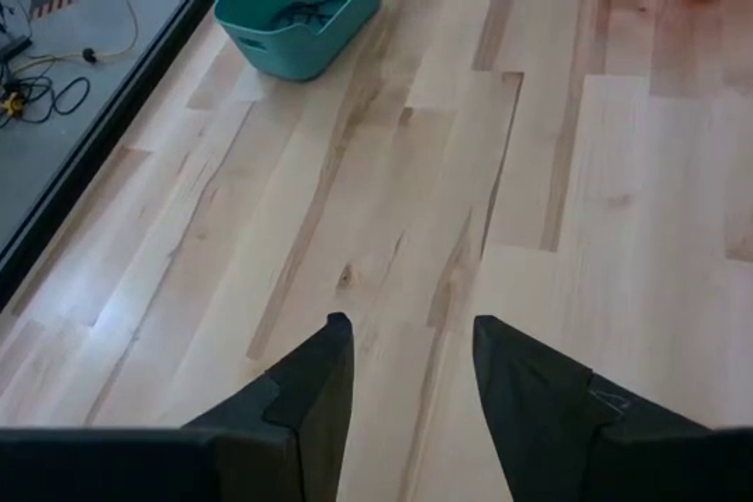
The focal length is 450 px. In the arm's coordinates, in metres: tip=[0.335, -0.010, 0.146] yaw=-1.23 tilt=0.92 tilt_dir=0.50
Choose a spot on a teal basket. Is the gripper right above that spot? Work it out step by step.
Teal basket: pixel (290, 46)
Where the gripper would land: (453, 440)
Gap right in the image ≈ -0.102 m
Gap up in the image ≈ 0.297 m
Image right, in the arm's axes = (cos(yaw), sin(yaw)) = (cos(-1.23), sin(-1.23)) = (0.334, -0.942)
Image up, in the arm's axes = (-sin(yaw), cos(yaw)) = (0.942, 0.334)
Move = gap right × image right + gap up × image up = -0.102 × (0.334, -0.942) + 0.297 × (0.942, 0.334) = (0.246, 0.195) m
Target = tip + move = (0.335, -0.010) + (0.246, 0.195) = (0.581, 0.185) m
Length of the move = √(0.246² + 0.195²) = 0.314 m
Lined up (within 0.02 m)? 0.314 ≥ 0.02, so no
